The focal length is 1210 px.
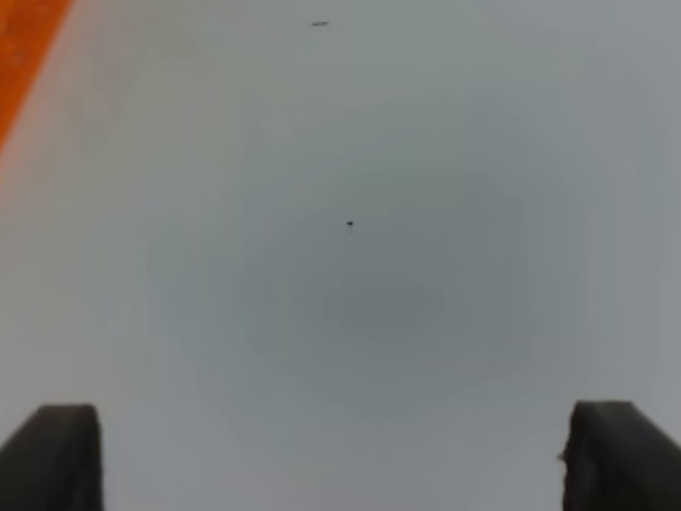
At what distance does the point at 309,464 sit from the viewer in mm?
433

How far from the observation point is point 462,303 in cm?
47.6

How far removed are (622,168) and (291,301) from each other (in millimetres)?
157

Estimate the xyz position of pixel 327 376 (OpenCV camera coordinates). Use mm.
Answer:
(-5, 45, 454)

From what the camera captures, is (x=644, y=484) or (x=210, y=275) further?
(x=210, y=275)

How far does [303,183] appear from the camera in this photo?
1.669ft

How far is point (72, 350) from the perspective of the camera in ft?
1.496

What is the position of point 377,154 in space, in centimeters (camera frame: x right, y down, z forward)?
(1.6, -4.4, 52.1)

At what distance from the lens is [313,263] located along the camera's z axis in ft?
1.590

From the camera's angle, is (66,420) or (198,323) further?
(198,323)

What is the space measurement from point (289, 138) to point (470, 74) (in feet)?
0.301

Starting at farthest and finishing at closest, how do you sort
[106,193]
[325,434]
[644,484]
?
[106,193]
[325,434]
[644,484]

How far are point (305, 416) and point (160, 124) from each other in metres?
0.156

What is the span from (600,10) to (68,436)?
0.513 metres

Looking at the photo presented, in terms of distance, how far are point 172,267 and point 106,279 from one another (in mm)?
26

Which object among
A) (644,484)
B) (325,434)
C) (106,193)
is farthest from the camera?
(106,193)

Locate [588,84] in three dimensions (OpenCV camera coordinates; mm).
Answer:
(112, -78, 550)

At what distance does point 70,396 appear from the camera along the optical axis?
0.445 meters

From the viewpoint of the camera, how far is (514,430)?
1.458 feet

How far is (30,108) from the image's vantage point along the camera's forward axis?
0.528 metres

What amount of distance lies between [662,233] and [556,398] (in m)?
0.093

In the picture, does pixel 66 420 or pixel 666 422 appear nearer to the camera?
pixel 66 420

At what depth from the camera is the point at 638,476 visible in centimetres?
10.2
